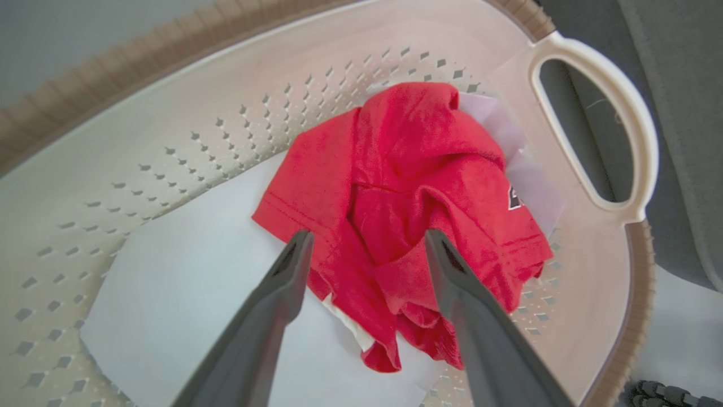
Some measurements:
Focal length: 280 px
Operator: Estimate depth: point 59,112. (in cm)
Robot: 8.1 centimeters, roughly.
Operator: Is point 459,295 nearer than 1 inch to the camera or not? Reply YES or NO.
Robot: NO
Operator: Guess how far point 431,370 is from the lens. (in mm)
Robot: Looks like 198 millimeters.
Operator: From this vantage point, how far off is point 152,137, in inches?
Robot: Point 152,137 sits about 4.7 inches away.
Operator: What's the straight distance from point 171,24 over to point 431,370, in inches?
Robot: I get 9.3 inches.
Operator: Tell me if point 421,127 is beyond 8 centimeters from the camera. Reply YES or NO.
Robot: YES
